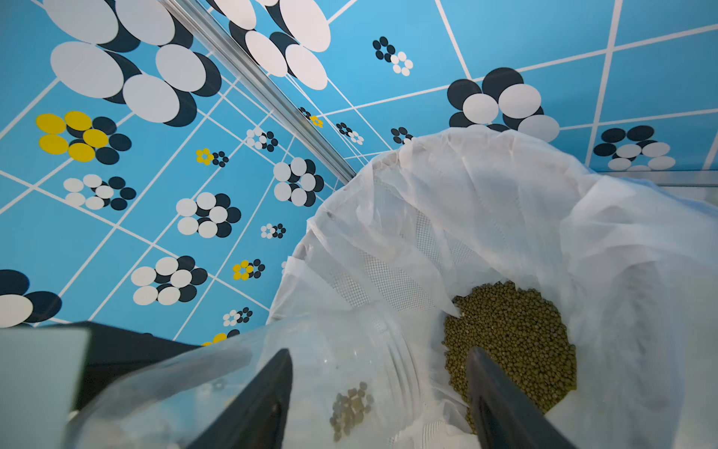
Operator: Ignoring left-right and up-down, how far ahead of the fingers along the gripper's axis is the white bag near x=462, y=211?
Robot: about 15cm
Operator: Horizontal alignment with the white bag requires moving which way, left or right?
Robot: right
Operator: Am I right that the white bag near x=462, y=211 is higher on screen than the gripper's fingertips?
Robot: yes
